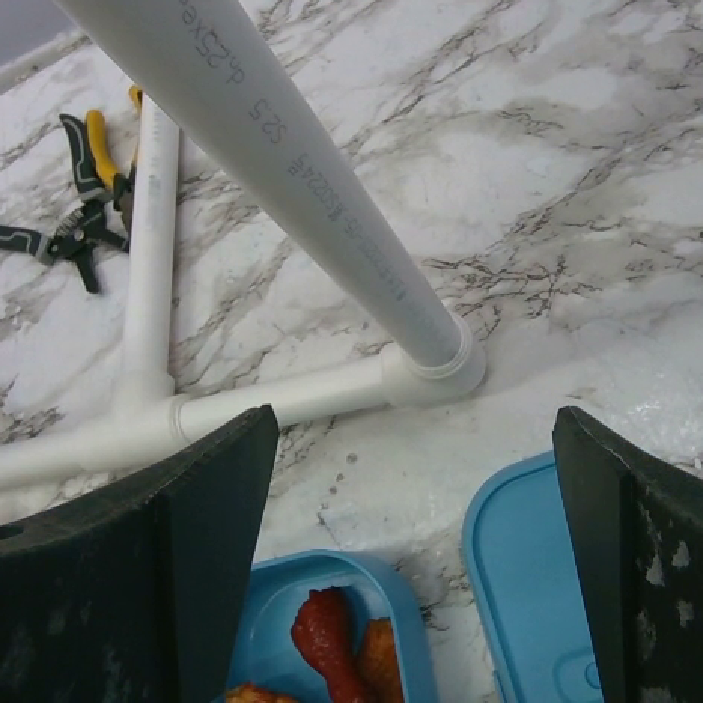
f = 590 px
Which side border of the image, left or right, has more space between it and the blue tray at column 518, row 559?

left

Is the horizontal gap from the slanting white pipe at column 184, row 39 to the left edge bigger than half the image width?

no

